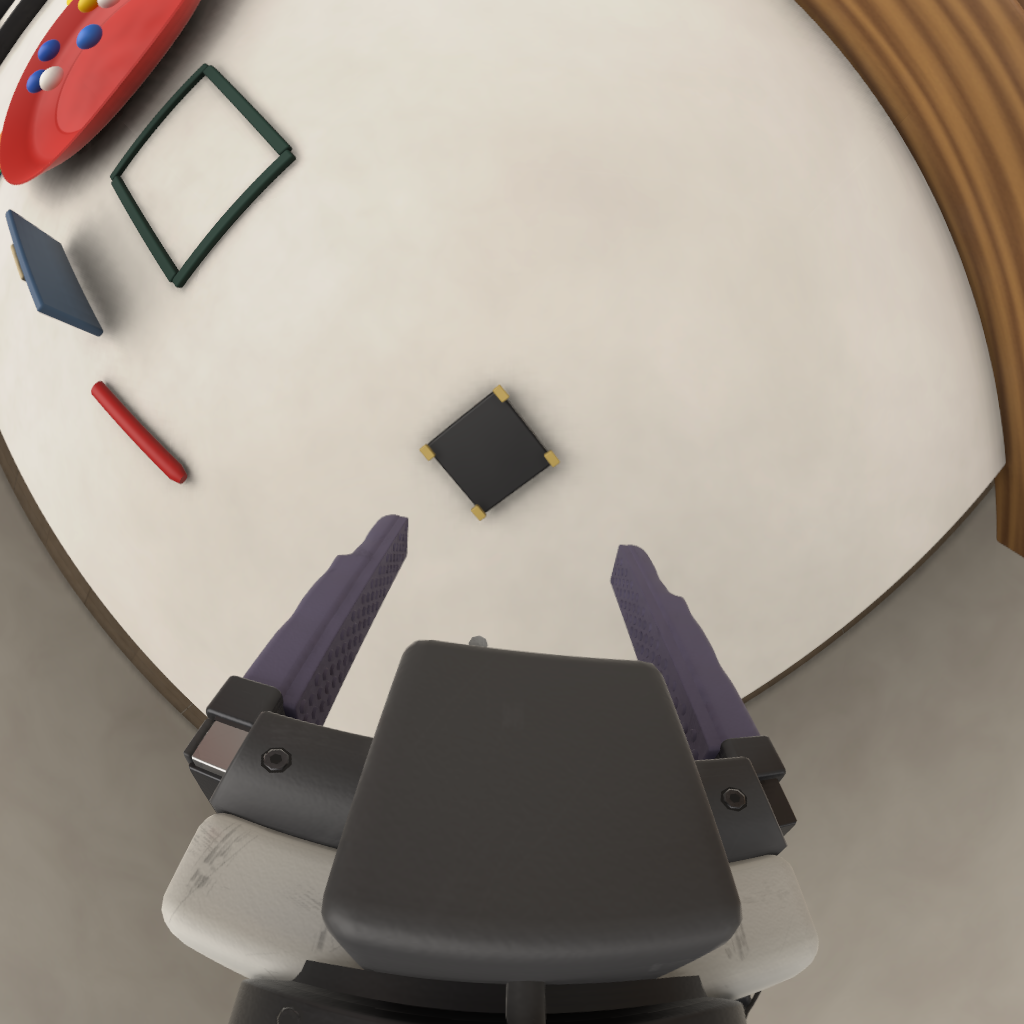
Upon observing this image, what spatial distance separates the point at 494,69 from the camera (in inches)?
7.50

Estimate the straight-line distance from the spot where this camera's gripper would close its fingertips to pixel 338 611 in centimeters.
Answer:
8.0

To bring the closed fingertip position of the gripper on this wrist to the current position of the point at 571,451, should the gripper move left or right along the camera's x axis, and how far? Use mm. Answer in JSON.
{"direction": "right", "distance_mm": 40}

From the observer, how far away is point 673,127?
0.203 metres

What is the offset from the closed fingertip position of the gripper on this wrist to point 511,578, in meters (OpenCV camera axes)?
(0.000, 0.035, 0.156)

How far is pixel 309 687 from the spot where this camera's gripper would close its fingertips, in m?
0.101

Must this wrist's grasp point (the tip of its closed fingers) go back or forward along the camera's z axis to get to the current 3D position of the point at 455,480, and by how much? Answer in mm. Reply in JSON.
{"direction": "forward", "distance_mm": 115}

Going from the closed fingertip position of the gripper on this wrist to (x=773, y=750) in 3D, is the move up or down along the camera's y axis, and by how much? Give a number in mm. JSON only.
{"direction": "down", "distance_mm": 34}

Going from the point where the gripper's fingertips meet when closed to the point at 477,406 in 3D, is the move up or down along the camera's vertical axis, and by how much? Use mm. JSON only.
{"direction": "up", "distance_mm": 80}

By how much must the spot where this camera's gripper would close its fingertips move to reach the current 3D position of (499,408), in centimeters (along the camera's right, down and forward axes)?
(-0.8, -7.9, 9.8)

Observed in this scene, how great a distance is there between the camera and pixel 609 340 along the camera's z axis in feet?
0.861

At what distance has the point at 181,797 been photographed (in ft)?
4.127

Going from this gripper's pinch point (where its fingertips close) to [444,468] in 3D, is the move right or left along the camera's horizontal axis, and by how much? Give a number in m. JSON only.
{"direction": "left", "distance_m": 0.044}

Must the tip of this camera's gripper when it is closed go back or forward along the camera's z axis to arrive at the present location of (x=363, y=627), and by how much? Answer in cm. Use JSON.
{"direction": "back", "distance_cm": 5.3}

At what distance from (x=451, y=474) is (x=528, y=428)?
0.190ft

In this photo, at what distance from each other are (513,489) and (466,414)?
0.188 feet

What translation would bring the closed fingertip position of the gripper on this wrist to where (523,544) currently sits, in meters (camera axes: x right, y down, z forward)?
(0.008, 0.009, 0.146)

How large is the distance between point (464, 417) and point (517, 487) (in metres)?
0.057

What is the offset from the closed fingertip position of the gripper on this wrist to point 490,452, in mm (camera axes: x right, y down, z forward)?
(-14, -53, 108)

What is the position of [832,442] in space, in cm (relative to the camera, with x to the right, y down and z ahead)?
(25.4, -5.5, 28.0)
